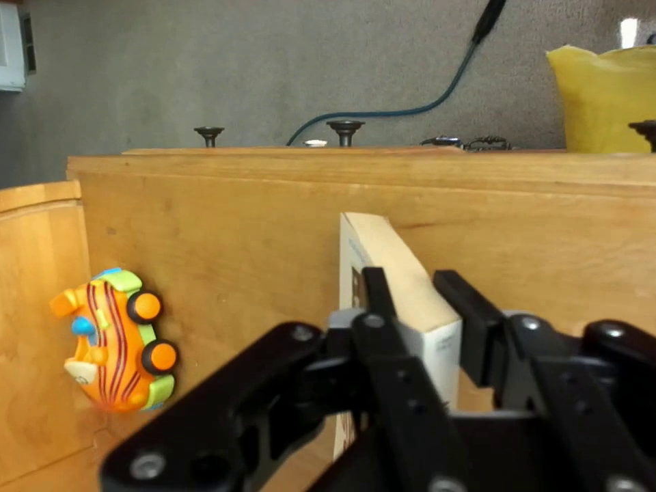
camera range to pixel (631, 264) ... 0.186 m.
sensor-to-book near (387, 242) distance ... 0.211 m.
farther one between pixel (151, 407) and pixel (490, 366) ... Pixel (151, 407).
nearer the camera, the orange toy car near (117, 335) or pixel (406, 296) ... Pixel (406, 296).
